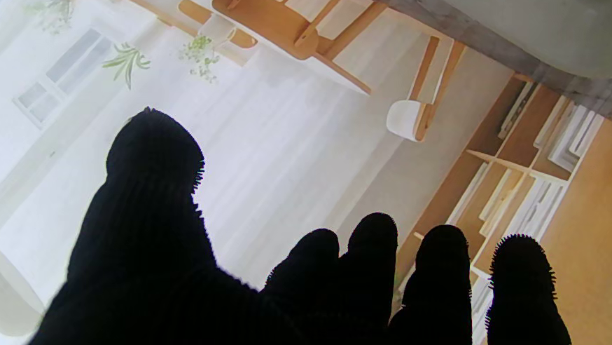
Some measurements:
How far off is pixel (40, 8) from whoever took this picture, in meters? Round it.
0.63m
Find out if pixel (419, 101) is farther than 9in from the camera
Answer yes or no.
yes
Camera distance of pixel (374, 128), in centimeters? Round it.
44cm
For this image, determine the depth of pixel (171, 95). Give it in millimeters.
509mm
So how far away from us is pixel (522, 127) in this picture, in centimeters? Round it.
41cm
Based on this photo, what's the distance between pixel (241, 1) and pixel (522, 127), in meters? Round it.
0.40m
